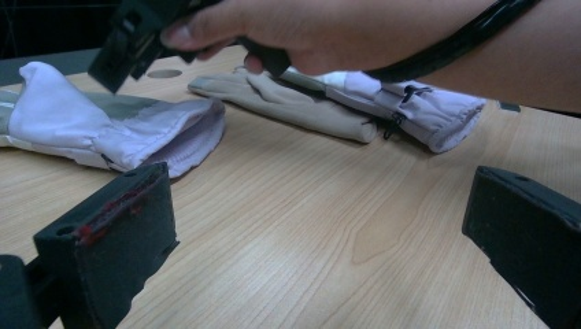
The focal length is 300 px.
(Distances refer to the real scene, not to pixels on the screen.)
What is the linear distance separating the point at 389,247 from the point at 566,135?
284 mm

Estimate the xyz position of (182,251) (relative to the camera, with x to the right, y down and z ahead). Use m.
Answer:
(-0.060, 0.048, 0.165)

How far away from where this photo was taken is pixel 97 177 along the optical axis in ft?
0.719

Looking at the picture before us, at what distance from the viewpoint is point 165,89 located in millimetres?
387

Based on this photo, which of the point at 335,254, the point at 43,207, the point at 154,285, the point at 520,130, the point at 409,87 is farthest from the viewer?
the point at 520,130

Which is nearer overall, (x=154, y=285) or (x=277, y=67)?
(x=154, y=285)

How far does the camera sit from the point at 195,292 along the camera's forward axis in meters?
0.144

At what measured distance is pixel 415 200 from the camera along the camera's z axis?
0.695 ft

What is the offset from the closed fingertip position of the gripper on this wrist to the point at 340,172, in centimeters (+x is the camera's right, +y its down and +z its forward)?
(3.1, -0.2, 12.6)

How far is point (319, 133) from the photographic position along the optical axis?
295mm

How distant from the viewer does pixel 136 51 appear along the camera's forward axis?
0.208 metres

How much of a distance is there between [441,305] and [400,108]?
18.0 cm

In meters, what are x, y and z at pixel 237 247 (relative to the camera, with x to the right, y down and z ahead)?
(-0.030, 0.047, 0.169)

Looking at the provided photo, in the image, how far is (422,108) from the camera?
0.881 ft

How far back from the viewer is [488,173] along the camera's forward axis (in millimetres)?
81

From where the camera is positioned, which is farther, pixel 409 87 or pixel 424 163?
pixel 409 87

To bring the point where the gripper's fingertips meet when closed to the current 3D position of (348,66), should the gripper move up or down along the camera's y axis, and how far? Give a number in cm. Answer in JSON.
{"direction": "up", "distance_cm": 7.7}

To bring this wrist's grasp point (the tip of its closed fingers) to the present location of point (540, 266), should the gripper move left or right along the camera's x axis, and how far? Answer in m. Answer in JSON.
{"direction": "right", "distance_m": 0.046}

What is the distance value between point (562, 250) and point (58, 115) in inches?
11.61

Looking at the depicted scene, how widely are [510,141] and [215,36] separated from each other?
295 mm

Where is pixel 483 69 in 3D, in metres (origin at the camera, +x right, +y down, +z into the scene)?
(0.118, -0.059, 0.182)

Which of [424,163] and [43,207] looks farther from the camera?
[424,163]

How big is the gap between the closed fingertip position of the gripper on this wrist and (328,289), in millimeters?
66

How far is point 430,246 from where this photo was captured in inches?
6.92

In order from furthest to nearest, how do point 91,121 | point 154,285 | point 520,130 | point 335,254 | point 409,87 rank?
point 520,130
point 409,87
point 91,121
point 335,254
point 154,285

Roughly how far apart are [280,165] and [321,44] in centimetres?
9.7

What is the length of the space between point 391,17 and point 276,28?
2.80 inches
